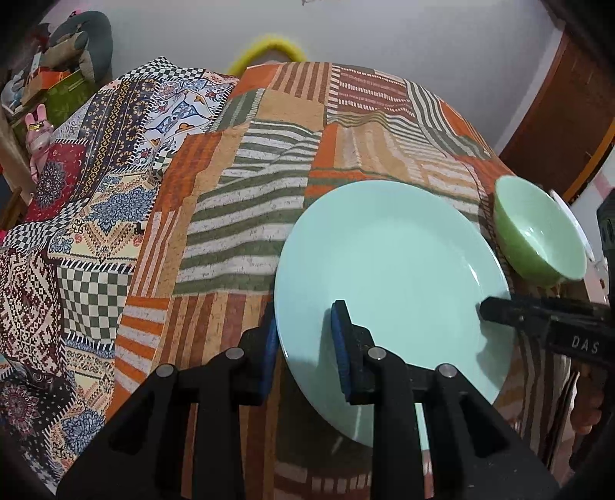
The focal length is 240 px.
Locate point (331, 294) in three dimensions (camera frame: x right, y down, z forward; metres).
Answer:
(0.013, 0.025, 0.128)

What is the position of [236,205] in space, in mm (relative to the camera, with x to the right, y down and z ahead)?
(-62, -37, 197)

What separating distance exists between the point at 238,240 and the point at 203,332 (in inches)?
2.87

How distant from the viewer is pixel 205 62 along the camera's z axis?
0.841 metres

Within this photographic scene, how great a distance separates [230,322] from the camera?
0.140 m

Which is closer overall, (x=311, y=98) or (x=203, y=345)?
(x=203, y=345)

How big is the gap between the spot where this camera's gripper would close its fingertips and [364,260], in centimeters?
4.8

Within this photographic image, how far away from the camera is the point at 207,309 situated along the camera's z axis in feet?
0.492

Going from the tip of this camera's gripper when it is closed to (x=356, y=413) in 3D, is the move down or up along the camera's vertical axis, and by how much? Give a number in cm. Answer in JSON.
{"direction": "down", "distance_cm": 4.4}

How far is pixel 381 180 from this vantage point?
0.162m

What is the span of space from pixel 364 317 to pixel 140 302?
0.221 metres

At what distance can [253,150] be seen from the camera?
28.6 cm

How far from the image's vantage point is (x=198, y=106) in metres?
0.387

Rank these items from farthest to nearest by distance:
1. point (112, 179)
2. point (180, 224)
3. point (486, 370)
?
point (112, 179) → point (180, 224) → point (486, 370)

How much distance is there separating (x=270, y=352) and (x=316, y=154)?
205 millimetres

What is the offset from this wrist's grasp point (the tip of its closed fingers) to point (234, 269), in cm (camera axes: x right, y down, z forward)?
(-5.1, -2.1, 2.7)

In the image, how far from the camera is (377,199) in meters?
0.160

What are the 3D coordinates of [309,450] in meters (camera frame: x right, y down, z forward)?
(0.000, 0.104, 0.089)

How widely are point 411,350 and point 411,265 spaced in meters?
0.059

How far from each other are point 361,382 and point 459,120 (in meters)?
0.703

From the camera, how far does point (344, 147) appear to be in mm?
241

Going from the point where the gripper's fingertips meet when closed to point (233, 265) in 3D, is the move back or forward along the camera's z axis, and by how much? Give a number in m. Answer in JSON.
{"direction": "forward", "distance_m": 0.029}

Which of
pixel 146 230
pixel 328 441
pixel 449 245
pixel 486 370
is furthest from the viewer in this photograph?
pixel 146 230

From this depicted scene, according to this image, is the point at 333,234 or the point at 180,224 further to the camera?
the point at 180,224

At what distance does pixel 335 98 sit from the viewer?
0.419m

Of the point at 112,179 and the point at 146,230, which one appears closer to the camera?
the point at 146,230

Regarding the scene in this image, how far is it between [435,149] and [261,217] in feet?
1.026
